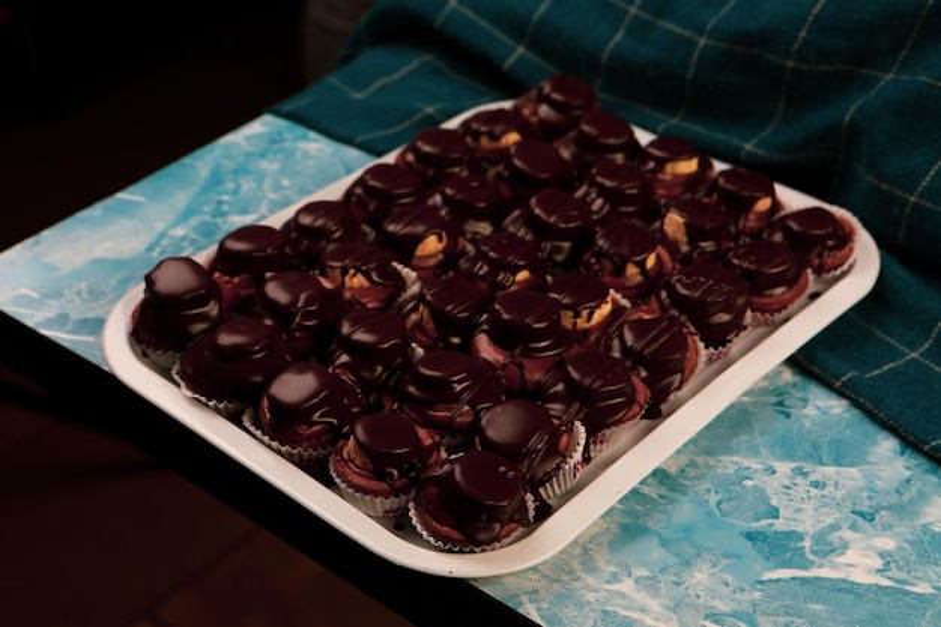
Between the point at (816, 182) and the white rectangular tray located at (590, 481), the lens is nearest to the white rectangular tray located at (590, 481).
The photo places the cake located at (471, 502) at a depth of 86.1 cm.
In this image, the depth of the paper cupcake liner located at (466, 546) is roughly 87.2 cm.
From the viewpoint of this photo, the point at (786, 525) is 93.4 cm away.
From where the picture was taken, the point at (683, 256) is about 107.3 cm away.
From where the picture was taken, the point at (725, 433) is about 99.2 cm away.
